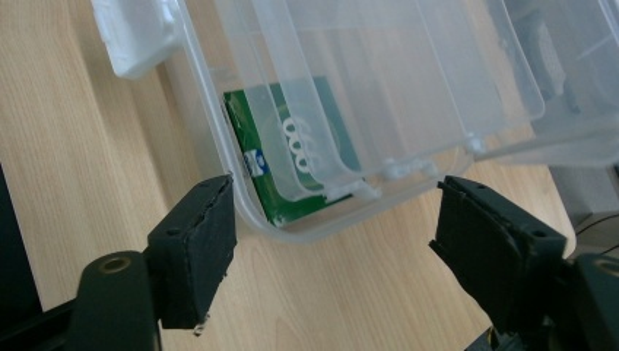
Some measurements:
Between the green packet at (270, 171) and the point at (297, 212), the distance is 0.03 m.
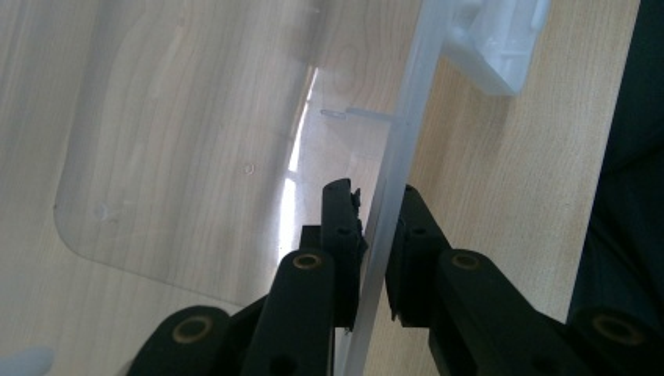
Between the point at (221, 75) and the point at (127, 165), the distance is 0.07 m.
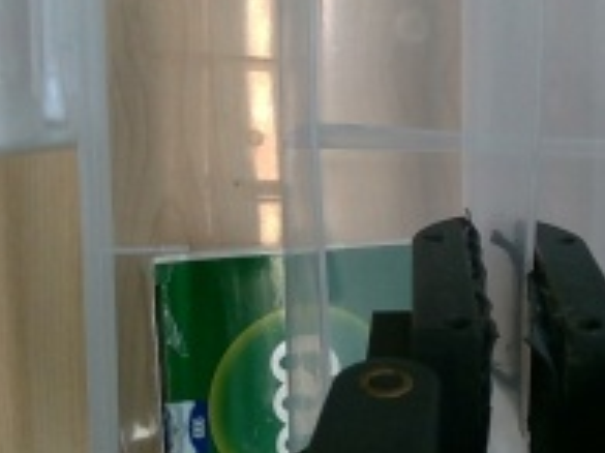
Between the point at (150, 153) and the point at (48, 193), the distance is 0.04 m.
